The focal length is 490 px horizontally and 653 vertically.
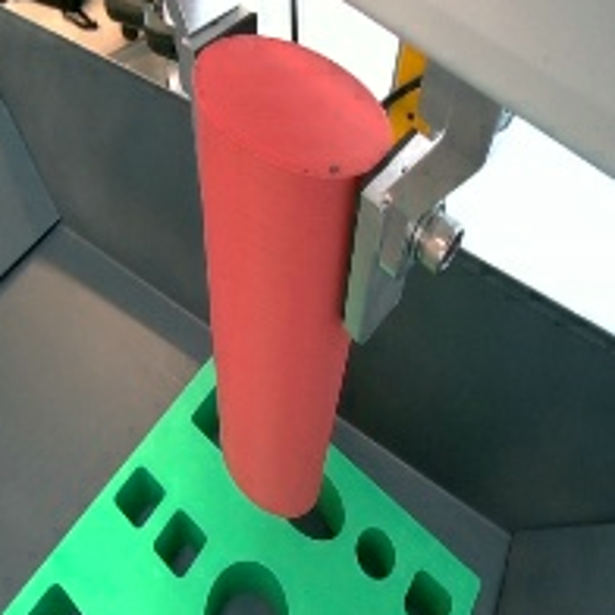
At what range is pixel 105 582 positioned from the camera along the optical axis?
29.9 cm

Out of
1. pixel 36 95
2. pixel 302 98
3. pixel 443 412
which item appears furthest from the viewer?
pixel 36 95

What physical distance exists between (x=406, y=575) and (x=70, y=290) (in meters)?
0.364

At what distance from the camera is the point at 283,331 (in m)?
0.145

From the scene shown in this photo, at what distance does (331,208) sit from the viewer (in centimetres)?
12.1

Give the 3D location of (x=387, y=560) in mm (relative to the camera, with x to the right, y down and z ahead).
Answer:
(56, 134, 345)

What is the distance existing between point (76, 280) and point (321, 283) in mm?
415

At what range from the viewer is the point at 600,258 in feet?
1.783

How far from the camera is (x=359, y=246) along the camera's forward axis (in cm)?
12.3

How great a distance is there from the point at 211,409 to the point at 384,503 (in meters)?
0.145

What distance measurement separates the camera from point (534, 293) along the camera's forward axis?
0.330m

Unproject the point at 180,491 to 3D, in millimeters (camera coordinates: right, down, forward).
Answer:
(-89, 97, 334)

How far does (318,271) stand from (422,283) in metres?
0.242

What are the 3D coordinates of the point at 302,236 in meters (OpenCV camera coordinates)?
(-0.001, -0.013, 0.124)

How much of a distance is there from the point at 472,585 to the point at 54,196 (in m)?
0.473

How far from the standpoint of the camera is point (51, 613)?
305 mm

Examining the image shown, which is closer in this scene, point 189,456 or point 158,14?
point 189,456

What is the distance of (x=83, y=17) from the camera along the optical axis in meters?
2.009

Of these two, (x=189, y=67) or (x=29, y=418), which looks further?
(x=29, y=418)

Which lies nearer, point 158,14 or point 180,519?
point 180,519

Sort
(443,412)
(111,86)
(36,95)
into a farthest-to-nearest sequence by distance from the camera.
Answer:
1. (36,95)
2. (111,86)
3. (443,412)

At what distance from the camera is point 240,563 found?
31.7cm

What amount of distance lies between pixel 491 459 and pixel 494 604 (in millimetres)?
80
